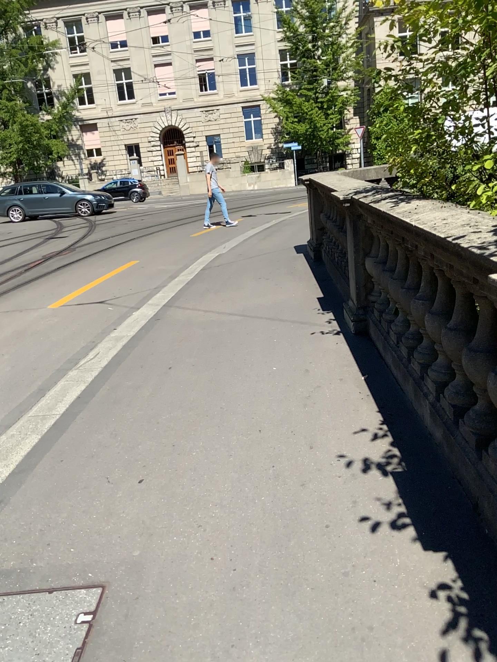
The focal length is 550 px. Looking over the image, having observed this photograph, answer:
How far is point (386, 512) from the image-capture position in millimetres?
2191

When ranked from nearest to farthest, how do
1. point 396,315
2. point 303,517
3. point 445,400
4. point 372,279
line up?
point 303,517
point 445,400
point 396,315
point 372,279

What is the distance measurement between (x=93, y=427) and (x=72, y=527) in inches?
38.0

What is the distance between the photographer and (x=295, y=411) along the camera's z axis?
3166 mm

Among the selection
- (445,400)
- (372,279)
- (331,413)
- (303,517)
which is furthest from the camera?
(372,279)

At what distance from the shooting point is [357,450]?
2666mm

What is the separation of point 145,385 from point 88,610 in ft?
6.63

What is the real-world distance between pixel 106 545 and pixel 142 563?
215 mm

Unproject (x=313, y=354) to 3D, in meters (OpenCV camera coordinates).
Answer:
(0.47, 0.18, 4.02)

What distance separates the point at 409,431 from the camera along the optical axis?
2.77 metres

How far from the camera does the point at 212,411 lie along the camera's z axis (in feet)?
10.8

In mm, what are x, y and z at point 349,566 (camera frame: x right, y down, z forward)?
(351, 834, 1935)

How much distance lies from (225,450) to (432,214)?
4.95ft

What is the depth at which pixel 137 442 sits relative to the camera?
303cm

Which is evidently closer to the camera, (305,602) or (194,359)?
(305,602)

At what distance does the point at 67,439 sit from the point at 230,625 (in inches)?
67.8

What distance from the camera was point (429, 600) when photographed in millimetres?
1751

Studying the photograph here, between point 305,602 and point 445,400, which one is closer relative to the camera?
point 305,602

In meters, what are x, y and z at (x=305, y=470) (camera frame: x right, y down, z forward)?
(0.26, 0.66, 2.55)

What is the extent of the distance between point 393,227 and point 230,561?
6.80 ft

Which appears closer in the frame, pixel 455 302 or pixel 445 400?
pixel 455 302

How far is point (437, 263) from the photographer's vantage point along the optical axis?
2.32 meters

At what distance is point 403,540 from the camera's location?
2023 millimetres
